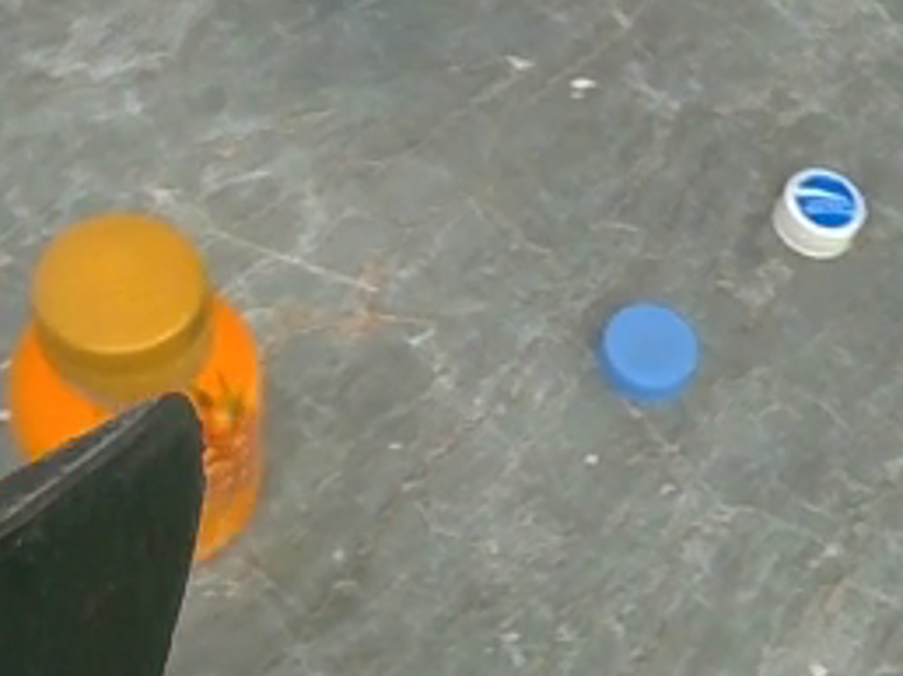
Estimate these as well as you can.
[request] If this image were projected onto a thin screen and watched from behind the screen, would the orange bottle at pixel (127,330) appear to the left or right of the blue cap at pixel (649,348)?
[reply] right
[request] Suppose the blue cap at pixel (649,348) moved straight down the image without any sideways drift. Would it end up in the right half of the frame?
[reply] yes
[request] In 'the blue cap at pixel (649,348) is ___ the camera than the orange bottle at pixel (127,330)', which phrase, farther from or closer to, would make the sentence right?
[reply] farther from
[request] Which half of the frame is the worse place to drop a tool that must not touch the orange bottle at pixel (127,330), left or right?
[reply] left
